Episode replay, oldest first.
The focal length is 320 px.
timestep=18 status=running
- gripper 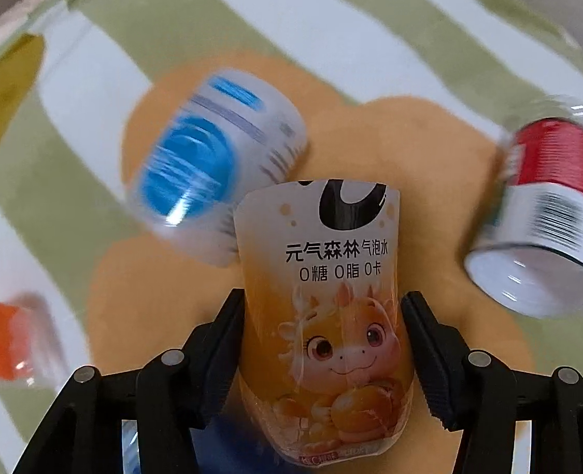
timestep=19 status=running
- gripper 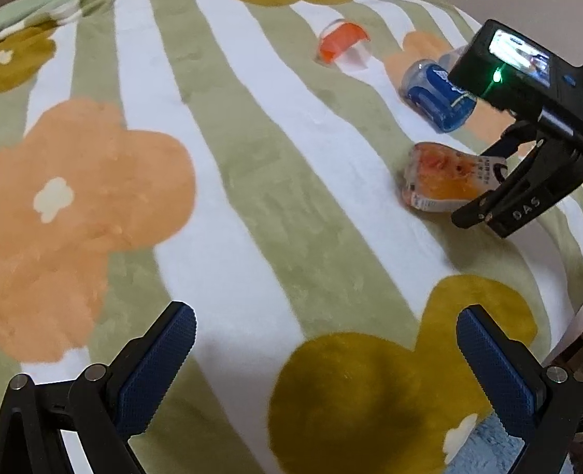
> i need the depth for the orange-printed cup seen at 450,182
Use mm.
Depth: 242 mm.
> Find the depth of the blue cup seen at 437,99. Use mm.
Roughly 328 mm from the viewpoint.
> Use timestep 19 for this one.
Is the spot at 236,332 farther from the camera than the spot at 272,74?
No.
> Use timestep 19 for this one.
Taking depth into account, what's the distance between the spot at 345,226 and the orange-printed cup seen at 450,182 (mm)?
Around 98 mm.
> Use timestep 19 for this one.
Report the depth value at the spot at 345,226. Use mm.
That's 249 mm.
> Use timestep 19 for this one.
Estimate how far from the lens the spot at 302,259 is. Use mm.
229 mm, roughly.
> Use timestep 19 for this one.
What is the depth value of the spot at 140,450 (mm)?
It's about 145 mm away.
